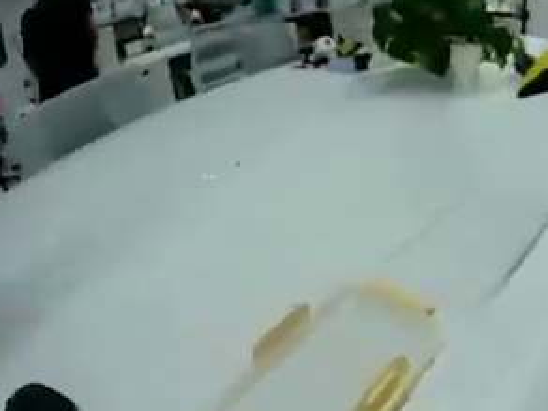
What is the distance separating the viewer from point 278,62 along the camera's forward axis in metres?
2.717

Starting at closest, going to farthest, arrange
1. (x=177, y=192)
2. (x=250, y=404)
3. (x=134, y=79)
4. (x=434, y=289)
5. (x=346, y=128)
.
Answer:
1. (x=250, y=404)
2. (x=434, y=289)
3. (x=177, y=192)
4. (x=346, y=128)
5. (x=134, y=79)

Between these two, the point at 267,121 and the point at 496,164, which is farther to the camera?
the point at 267,121

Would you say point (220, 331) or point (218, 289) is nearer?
point (220, 331)

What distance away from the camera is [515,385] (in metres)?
0.226

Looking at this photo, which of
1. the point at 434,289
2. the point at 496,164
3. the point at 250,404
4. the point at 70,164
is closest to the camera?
the point at 250,404

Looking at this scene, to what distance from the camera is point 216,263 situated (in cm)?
43.6

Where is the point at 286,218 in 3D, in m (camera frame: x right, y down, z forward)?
(0.015, 0.016, 0.483)

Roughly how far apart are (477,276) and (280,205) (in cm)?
26.3

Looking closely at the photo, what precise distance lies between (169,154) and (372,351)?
60.2cm

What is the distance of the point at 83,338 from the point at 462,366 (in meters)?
0.374

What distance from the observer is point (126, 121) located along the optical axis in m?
1.098

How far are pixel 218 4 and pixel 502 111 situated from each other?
5155 millimetres

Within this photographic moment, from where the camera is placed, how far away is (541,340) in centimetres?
25.0

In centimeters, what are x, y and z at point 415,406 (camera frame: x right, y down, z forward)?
(9.2, 14.0, 24.0)

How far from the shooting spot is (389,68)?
1091 millimetres

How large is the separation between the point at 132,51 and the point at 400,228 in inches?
200.33

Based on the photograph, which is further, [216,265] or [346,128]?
[346,128]

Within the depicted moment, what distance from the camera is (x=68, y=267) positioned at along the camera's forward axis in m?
0.510

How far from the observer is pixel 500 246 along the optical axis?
357mm

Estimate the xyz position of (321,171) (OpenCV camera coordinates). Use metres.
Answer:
(0.068, -0.048, 0.571)

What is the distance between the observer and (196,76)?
2.979m

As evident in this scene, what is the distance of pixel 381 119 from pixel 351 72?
17.22 inches
